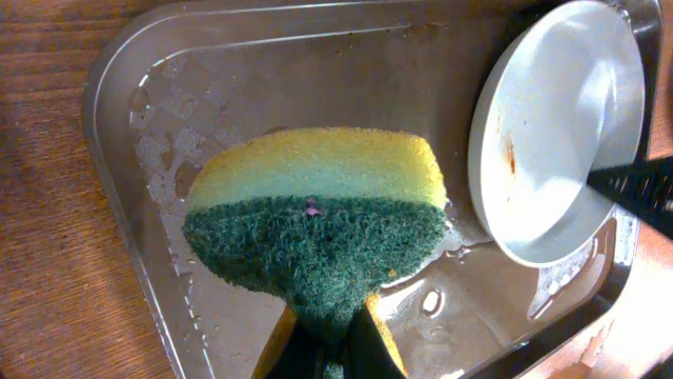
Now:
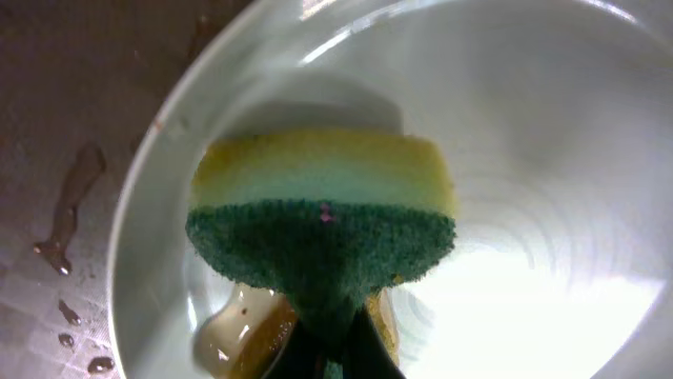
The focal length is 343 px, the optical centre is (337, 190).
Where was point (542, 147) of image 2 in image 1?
[472, 173]
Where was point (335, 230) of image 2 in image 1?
moved
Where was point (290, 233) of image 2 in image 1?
moved
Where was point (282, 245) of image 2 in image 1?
moved
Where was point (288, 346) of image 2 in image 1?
on the gripper
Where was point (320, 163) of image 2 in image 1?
moved
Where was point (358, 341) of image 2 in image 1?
on the gripper
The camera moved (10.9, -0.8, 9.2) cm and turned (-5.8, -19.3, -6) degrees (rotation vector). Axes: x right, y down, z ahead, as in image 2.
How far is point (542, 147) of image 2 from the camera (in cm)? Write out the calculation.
Same point in image 1: (472, 173)
Lens distortion: small
Without the rotation = (472, 173) rotated by (5.8, 19.3, 6) degrees = (639, 154)
Disparity in x = 639 - 542 = 97 px
Pixels from centre = 639 - 337 = 302 px
Depth = (focal length · move right - pixels from centre · move ahead) / disparity = (343 · 10.9 - 302 · 9.2) / 97 = (3738.7 - 2778.4) / 97 = 960.3 / 97 = 9.9 cm
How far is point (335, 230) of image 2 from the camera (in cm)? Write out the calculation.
Same point in image 1: it moved, so can't triangulate
Depth by eye ≈ 7.3 cm
